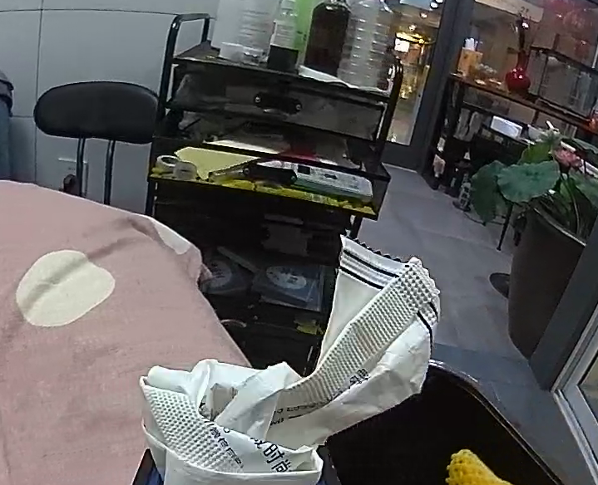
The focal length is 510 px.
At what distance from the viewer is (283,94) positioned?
75.0 cm

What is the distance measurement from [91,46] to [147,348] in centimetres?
111.3

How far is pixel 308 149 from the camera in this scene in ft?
2.809

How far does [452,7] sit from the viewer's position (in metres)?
3.943

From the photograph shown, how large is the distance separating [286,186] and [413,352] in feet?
1.921

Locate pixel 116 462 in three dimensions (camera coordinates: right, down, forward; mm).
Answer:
(-84, 100, 208)

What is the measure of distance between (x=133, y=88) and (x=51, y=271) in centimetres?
81.9

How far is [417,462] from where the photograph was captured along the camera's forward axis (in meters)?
0.456

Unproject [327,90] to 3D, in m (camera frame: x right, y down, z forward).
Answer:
(0.046, -0.229, 0.748)

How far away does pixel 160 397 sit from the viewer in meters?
0.107

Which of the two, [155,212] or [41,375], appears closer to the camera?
[41,375]

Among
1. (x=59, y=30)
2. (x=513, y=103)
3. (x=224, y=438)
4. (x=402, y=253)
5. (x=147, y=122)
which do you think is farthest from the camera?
(x=513, y=103)

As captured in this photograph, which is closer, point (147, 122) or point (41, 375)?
point (41, 375)

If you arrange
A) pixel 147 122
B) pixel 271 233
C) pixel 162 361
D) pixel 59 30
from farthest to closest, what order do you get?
pixel 59 30
pixel 147 122
pixel 271 233
pixel 162 361

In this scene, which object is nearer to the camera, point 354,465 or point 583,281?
point 354,465

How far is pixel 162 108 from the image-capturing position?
2.423 ft

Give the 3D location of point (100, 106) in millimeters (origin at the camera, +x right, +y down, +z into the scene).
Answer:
(-416, -308, 1023)

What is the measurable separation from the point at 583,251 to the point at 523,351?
27.71 inches

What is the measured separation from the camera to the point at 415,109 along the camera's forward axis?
14.198 ft

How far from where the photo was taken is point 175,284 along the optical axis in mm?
360

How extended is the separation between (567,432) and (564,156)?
1.292m

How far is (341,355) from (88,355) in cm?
21.3

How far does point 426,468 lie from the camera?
0.452 metres
